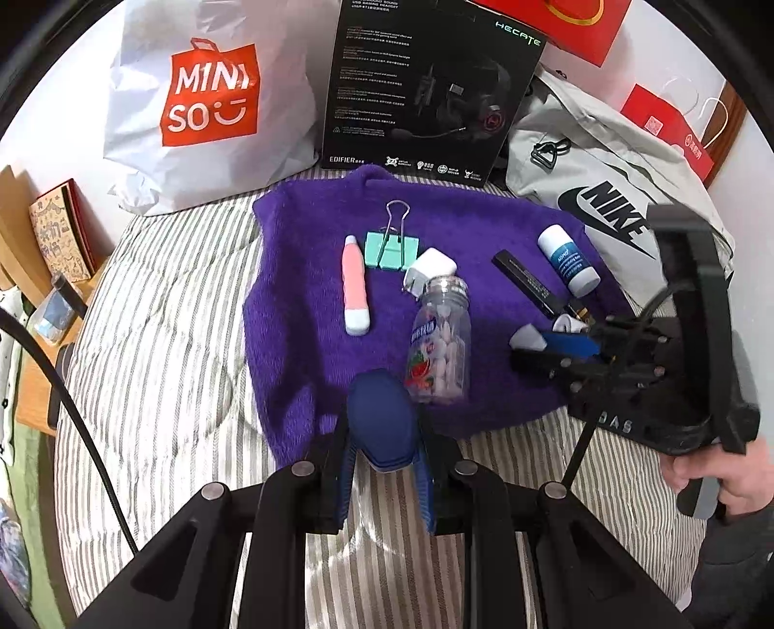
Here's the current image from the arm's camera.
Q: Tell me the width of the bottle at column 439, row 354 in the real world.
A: Roughly 3.6 cm
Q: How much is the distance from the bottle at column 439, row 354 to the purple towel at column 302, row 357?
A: Roughly 7.8 cm
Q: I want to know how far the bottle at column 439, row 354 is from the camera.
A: Roughly 16.1 cm
